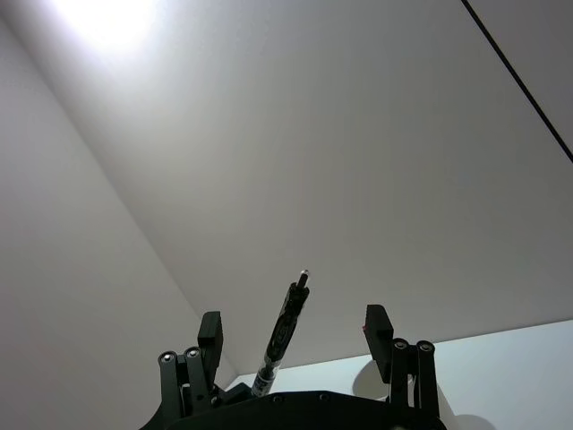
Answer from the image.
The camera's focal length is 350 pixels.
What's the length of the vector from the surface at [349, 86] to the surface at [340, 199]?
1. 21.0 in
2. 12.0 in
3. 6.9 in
3
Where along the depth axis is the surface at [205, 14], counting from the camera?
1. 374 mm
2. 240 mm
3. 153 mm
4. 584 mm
4
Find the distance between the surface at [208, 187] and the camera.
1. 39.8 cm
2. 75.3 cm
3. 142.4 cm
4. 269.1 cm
2
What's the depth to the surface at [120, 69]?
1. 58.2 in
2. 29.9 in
2
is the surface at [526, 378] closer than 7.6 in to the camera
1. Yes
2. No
2
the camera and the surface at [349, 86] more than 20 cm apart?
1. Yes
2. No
1
